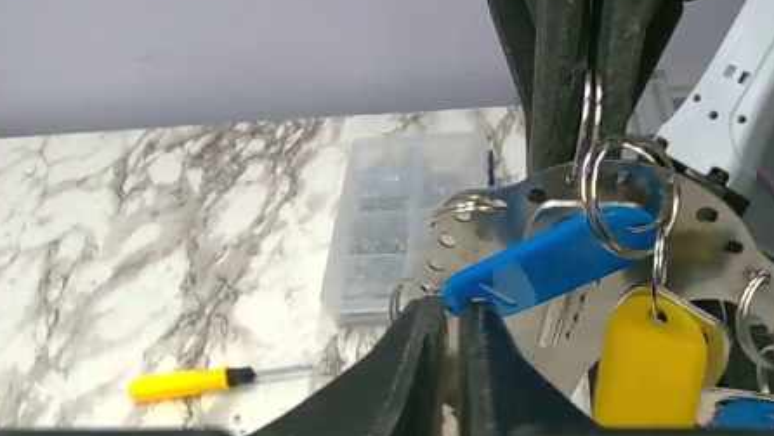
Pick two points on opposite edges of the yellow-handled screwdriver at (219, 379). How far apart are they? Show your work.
Actual span ≈ 14.4 cm
Endpoints: (128, 390), (311, 368)
Span in the image = sqrt((311 - 128)^2 + (390 - 368)^2) = 184 px
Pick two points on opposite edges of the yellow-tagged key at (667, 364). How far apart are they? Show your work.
Actual span ≈ 2.1 cm
Endpoints: (602, 354), (707, 371)
Span in the image = sqrt((707 - 602)^2 + (371 - 354)^2) = 106 px
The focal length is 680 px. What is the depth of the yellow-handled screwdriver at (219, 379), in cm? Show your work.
Distance from the camera = focal length * actual span / span in the image = 680 * 14.4 / 184 = 53.2 cm
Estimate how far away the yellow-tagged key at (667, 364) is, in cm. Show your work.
Distance from the camera = focal length * actual span / span in the image = 680 * 2.1 / 106 = 13.5 cm
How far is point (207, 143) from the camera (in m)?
0.759
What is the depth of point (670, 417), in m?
0.143
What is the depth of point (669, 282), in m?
0.139
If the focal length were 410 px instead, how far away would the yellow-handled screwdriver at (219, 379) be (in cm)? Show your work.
Distance from the camera = focal length * actual span / span in the image = 410 * 14.4 / 184 = 32.1 cm
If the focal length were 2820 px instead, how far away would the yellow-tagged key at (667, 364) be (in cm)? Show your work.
Distance from the camera = focal length * actual span / span in the image = 2820 * 2.1 / 106 = 55.9 cm
